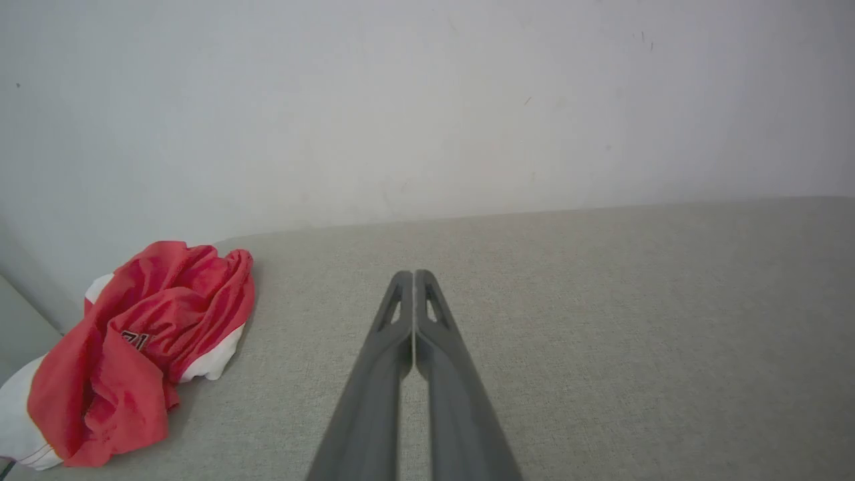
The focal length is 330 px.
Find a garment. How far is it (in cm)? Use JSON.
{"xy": [155, 335], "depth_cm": 24.5}
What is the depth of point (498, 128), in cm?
53.3
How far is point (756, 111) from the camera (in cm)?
53.6
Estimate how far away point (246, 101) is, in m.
0.491
